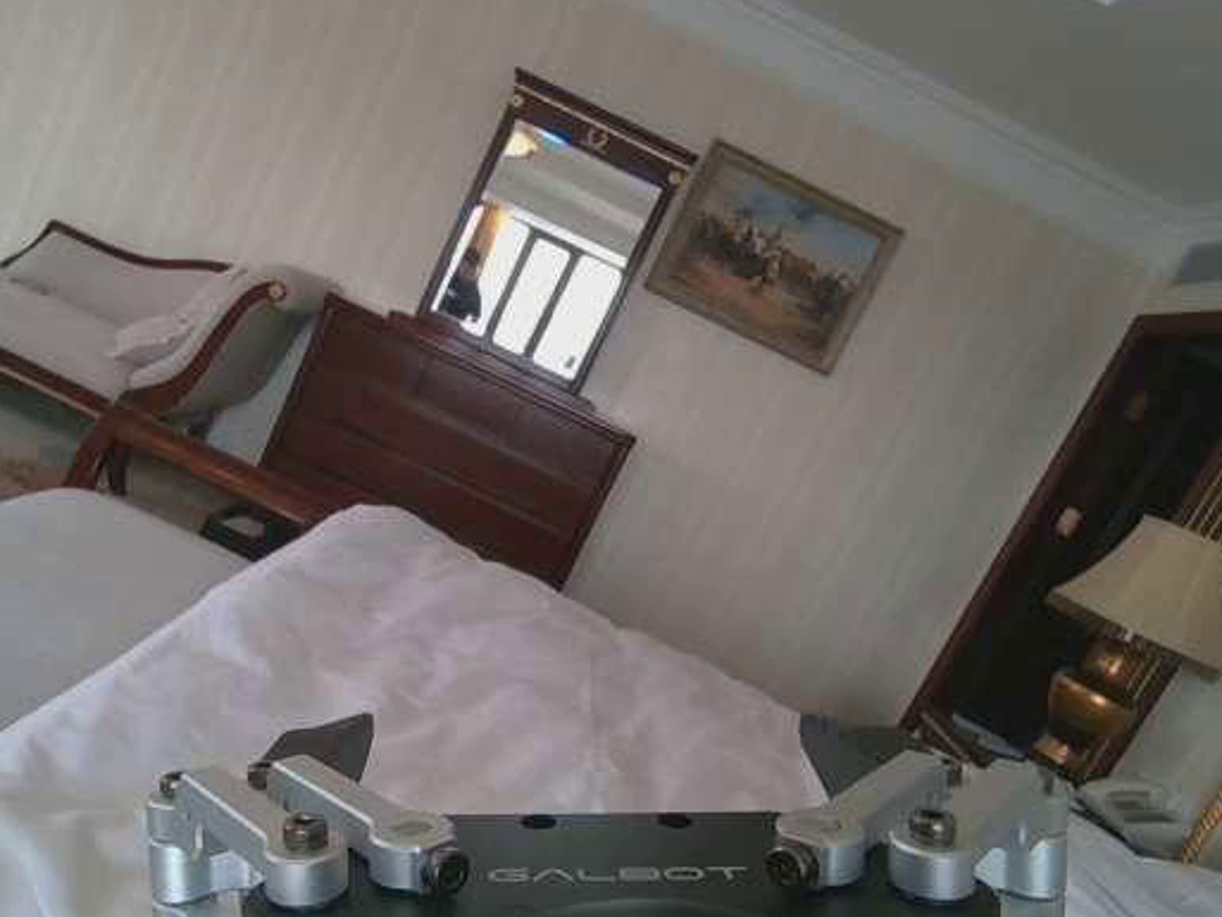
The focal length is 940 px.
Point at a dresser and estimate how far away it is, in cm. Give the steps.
Position in the image: (403, 415)
Edge pixels: (299, 374), (603, 499)
Size in pixels = sqrt((603 - 299)**2 + (499 - 374)**2) = 329 px
Actual size ~ 115.0 cm
Distance = focal length * actual size / size in pixels = 940 * 115.0 / 329 = 328.6 cm
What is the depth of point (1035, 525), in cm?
360.8
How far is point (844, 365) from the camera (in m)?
3.662
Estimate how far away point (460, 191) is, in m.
3.578
